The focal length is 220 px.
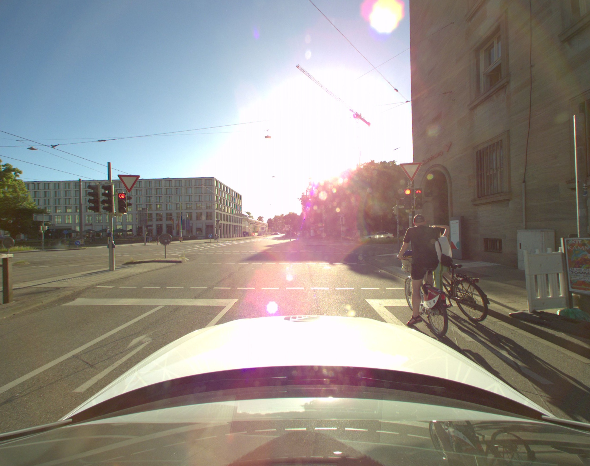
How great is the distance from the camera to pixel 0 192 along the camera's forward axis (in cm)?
3772

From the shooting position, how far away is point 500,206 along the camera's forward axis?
8.26 metres

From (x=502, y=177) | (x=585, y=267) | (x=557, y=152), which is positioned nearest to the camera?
(x=585, y=267)

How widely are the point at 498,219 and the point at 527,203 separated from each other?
46.5 inches

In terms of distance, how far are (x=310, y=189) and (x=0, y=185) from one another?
56905 mm

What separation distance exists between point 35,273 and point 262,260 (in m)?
9.76

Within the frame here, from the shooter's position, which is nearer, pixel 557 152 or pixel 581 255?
pixel 581 255

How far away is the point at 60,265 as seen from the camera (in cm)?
1224

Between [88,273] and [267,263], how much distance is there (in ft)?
23.5

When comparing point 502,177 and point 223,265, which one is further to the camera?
point 223,265

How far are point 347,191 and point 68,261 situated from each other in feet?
127

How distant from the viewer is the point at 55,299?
5.25 m

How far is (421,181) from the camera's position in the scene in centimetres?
1356

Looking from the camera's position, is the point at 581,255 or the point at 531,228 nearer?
the point at 581,255

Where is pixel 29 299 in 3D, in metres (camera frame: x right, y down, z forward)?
(-6.17, 1.53, 5.05)

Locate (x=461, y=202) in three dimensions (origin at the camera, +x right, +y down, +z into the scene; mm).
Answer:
(7534, -1351, 10259)

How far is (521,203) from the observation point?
7.46 meters

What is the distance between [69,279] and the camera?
24.0 ft

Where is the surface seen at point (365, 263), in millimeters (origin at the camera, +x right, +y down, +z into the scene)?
(3400, 1596, 11265)

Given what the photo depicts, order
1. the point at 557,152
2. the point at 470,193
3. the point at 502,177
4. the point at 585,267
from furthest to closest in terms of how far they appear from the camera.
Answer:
the point at 470,193 → the point at 502,177 → the point at 557,152 → the point at 585,267

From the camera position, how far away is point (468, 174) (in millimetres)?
9789

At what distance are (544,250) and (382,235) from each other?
29.9 m

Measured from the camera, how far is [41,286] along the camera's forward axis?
6.44 metres
